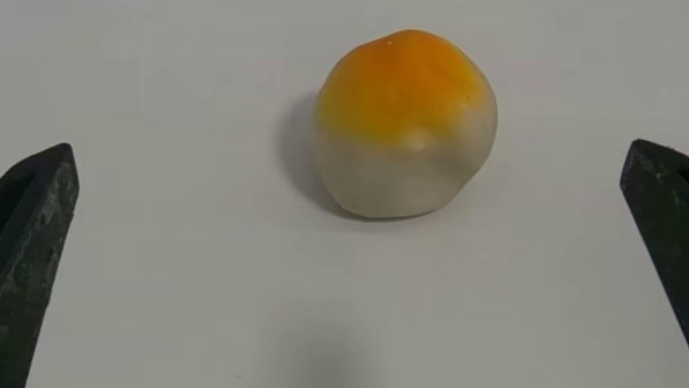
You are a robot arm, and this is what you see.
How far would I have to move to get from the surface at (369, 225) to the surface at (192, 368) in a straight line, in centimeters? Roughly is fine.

about 7 cm

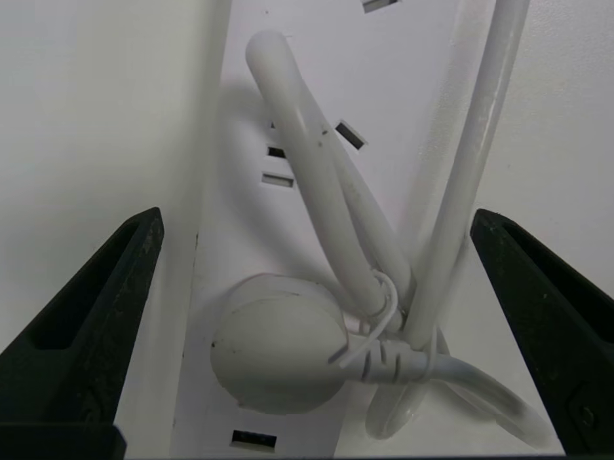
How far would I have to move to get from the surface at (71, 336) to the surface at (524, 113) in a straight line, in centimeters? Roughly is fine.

about 13 cm

